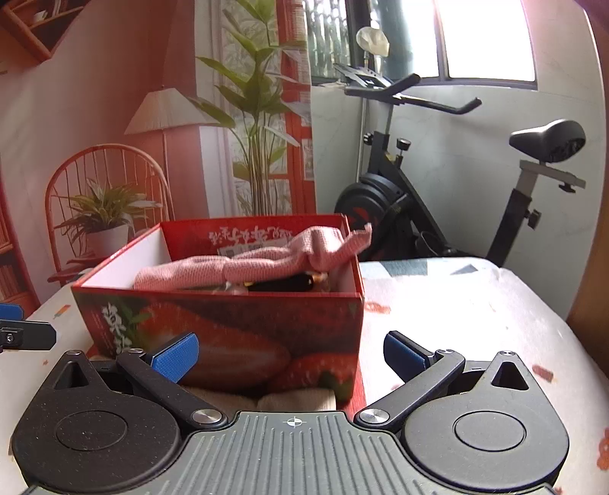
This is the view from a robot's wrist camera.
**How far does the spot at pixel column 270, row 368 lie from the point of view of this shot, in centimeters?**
roughly 25.1 centimeters

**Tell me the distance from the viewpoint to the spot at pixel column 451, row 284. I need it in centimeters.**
roughly 45.6 centimeters

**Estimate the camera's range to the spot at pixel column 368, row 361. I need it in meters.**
roughly 0.317 meters

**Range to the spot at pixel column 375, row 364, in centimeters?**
roughly 31.1 centimeters

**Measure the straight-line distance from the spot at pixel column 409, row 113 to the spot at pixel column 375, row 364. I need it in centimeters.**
roughly 122.1 centimeters

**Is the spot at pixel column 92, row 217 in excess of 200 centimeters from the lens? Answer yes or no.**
no

